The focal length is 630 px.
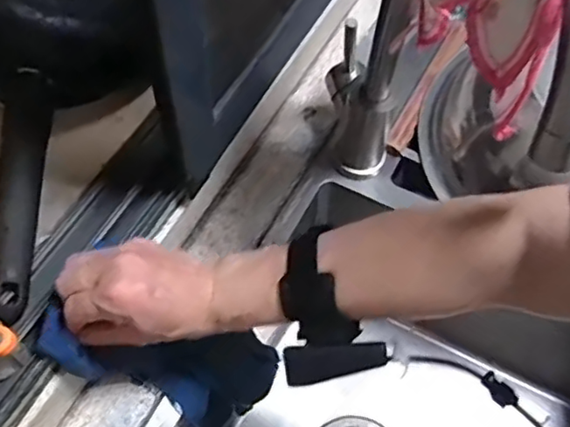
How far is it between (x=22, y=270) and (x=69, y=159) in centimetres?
13.7

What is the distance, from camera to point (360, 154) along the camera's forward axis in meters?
0.61

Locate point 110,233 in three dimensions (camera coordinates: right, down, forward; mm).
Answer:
(-142, 18, 514)

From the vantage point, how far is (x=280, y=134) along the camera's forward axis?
0.64 meters

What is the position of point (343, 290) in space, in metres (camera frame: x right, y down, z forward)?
(0.036, 0.048, 0.384)

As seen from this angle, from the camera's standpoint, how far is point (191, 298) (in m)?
0.41

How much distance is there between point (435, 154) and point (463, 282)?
0.29 m

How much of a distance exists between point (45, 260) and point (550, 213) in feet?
1.19

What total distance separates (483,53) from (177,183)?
0.954ft

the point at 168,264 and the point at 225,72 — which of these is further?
the point at 225,72

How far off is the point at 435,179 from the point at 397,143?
58mm

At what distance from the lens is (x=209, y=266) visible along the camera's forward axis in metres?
0.43

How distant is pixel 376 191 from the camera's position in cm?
62.3

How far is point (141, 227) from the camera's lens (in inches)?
20.54

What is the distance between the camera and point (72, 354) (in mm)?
443

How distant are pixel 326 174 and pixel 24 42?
0.29 m

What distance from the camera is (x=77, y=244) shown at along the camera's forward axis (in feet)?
1.64

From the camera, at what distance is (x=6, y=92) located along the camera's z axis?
491 millimetres

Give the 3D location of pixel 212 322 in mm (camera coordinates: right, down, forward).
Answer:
(-49, 74, 419)

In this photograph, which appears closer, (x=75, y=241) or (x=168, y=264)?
(x=168, y=264)
